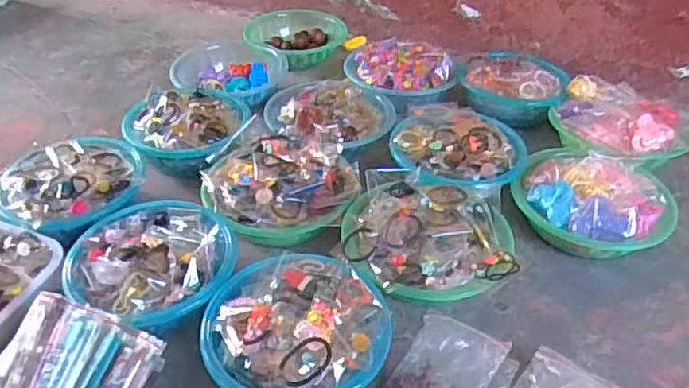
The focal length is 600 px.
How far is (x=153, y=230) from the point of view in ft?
2.724

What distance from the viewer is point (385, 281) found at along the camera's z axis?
784mm

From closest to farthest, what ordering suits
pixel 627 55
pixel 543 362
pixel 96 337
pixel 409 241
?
1. pixel 96 337
2. pixel 543 362
3. pixel 409 241
4. pixel 627 55

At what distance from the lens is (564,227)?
0.878 metres

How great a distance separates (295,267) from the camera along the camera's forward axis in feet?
2.550

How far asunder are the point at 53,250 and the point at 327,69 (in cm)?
78.6

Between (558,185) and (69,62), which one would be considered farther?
(69,62)

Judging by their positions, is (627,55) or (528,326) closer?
(528,326)

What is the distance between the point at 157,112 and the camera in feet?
3.389

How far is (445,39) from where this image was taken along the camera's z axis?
4.638ft

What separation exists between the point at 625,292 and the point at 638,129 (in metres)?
0.305

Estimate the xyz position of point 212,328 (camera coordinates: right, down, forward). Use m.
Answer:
(-0.157, 0.161, 0.706)

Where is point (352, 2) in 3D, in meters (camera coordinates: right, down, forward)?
(0.021, -0.477, 1.487)

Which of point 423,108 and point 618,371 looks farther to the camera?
point 423,108

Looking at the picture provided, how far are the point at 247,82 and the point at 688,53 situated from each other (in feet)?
2.948

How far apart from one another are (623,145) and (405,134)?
365mm

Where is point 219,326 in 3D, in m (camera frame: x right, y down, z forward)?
(-0.149, 0.158, 0.705)

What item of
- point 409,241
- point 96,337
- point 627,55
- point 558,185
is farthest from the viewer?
point 627,55

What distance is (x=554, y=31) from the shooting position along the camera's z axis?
50.64 inches

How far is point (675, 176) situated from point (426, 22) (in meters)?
0.636

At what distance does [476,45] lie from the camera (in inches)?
54.70

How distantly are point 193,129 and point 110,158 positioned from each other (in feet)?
0.488

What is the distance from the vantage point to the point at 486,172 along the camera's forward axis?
0.939m
